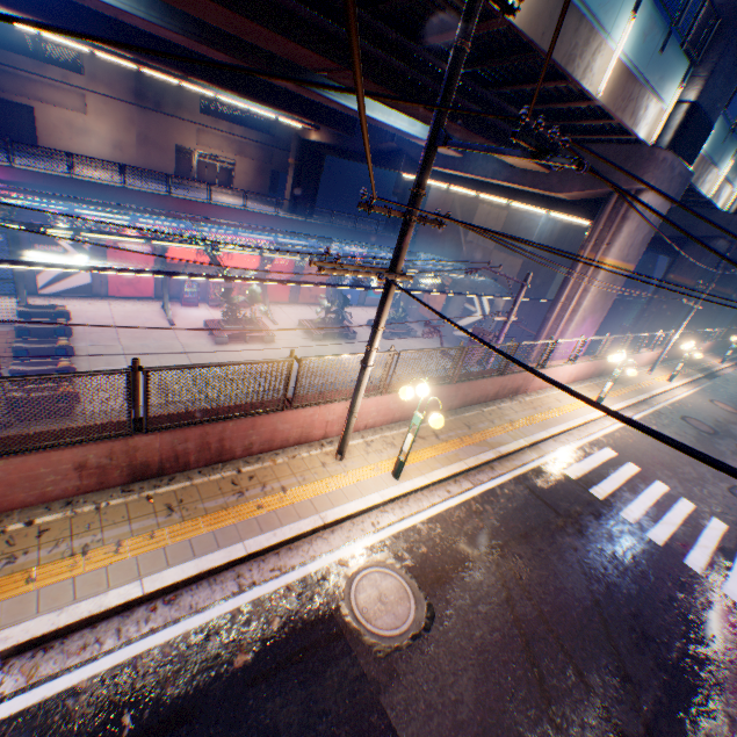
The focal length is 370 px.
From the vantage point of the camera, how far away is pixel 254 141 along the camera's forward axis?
43.3 metres

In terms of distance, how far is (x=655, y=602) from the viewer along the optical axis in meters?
7.20

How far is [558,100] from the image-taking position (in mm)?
12675

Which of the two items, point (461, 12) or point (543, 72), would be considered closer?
point (543, 72)

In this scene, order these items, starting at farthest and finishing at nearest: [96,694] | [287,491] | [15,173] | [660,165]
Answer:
[15,173] > [660,165] > [287,491] > [96,694]

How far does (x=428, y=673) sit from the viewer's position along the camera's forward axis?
511 cm

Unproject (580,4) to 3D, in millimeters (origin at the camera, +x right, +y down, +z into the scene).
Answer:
(5307, -9109, 9274)

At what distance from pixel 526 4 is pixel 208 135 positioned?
42314mm

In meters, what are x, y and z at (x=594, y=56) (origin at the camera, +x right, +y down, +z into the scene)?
(6.37, -8.80, 10.46)

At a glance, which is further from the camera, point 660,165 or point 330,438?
point 660,165

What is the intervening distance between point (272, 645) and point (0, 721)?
2697 mm

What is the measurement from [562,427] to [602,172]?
11.1 meters

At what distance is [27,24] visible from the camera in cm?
208

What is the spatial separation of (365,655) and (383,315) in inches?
201

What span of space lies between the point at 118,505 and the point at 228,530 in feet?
5.70

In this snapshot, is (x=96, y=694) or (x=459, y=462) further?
(x=459, y=462)

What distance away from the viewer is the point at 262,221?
92.0 feet

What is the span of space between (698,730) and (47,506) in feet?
32.9

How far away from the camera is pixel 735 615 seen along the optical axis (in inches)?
293

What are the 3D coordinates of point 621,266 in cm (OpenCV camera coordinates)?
(1152, -465, 1692)

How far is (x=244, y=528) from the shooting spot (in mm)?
6052

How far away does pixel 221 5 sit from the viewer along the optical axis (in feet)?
26.6

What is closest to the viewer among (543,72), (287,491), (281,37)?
(543,72)
